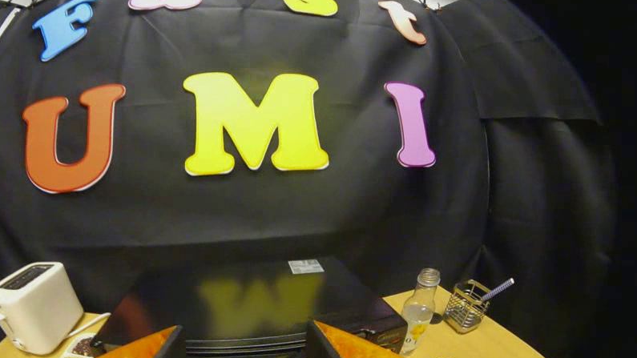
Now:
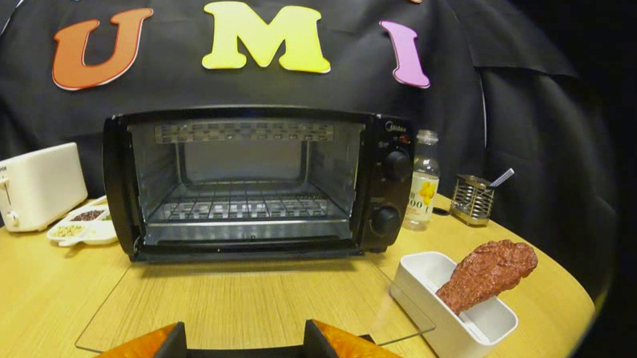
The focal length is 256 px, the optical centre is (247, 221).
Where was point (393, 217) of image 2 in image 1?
out of view
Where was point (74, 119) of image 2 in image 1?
[58, 228]
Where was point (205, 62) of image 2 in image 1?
[188, 166]
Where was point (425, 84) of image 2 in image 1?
[430, 161]
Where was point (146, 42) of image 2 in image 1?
[120, 135]
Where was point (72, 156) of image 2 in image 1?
[61, 280]
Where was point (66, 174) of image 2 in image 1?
[59, 300]
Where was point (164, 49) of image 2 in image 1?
[142, 145]
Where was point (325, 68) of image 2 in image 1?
[323, 162]
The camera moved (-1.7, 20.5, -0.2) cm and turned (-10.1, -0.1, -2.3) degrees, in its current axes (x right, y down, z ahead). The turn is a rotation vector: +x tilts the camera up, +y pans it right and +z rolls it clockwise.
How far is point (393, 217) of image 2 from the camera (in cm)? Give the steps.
Match in image 1: out of view, so can't triangulate
Depth: about 25.5 cm
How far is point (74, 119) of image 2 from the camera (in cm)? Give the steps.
Match in image 1: (58, 228)
Lens distortion: too large to triangulate
Depth: about 50.0 cm
